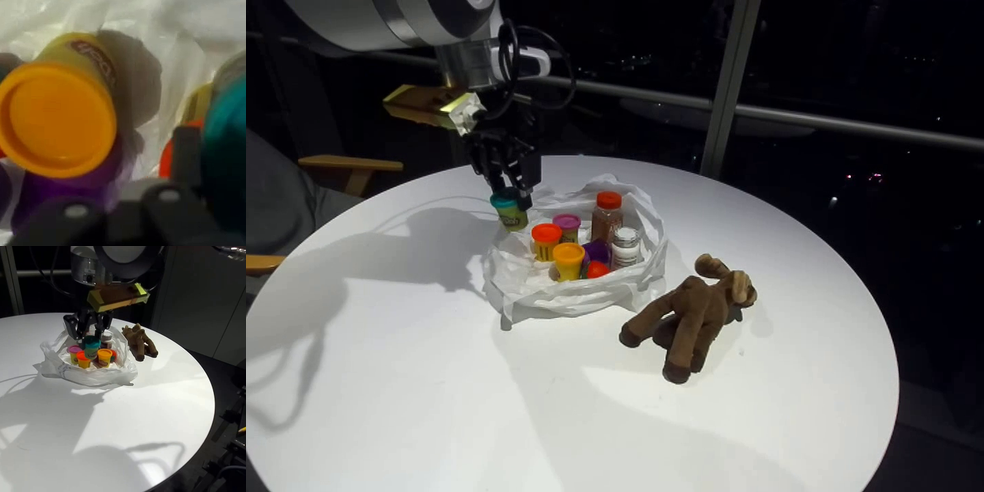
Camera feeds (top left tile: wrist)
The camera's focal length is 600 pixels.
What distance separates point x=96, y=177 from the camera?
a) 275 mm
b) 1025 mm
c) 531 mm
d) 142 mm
a)
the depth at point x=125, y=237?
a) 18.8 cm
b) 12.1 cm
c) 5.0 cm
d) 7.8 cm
b)
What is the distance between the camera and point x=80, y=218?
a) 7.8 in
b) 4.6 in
b)
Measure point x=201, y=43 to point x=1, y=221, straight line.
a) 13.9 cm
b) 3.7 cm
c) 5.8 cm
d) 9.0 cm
a)
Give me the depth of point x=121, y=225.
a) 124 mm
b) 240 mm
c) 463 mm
a)
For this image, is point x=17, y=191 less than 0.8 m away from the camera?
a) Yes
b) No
a)
